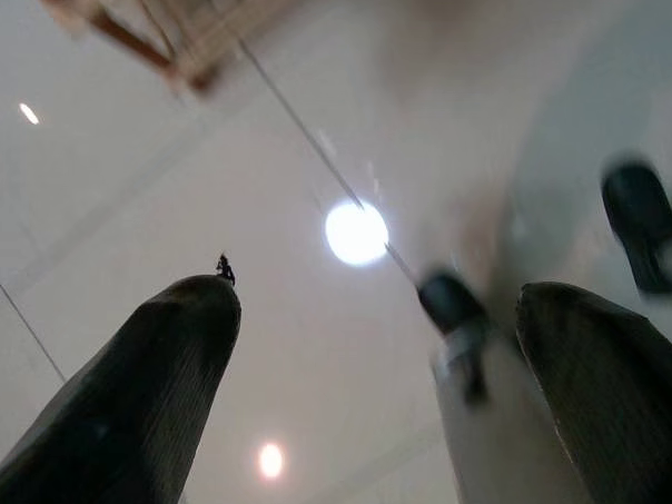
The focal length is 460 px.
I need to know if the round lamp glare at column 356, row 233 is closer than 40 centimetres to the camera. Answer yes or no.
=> no
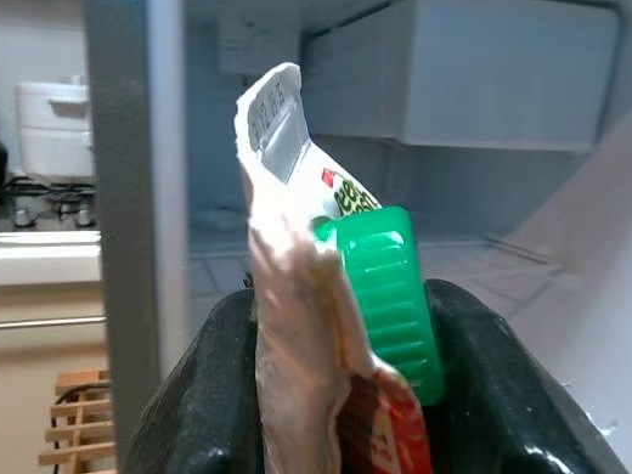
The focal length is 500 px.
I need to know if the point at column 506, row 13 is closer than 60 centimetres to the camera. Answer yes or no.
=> yes
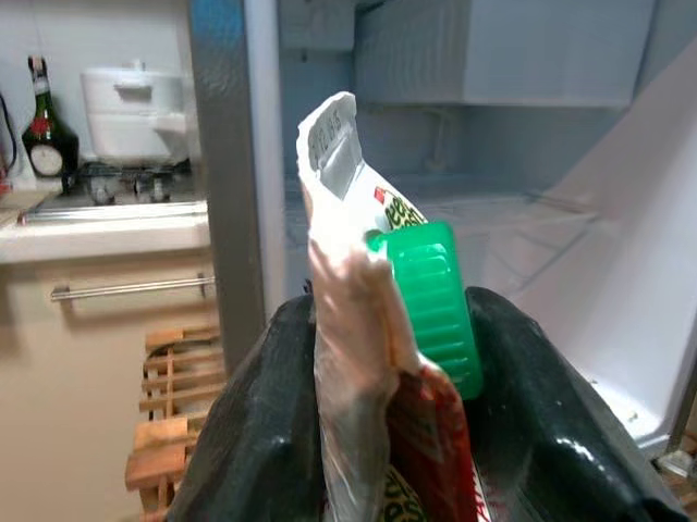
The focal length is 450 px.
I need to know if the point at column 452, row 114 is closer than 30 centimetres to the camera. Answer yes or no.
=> no
